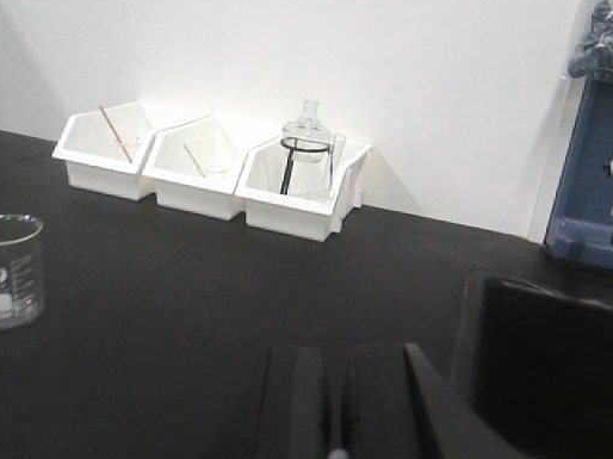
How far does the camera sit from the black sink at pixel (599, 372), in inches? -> It's roughly 30.9 in from the lens.
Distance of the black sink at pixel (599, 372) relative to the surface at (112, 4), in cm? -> They're about 101.5 cm apart.
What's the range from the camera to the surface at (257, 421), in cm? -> The surface at (257, 421) sits about 9.6 cm away.
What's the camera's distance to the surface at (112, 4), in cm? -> Depth: 110.3 cm.
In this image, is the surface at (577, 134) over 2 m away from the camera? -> no
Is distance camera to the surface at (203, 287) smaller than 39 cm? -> no
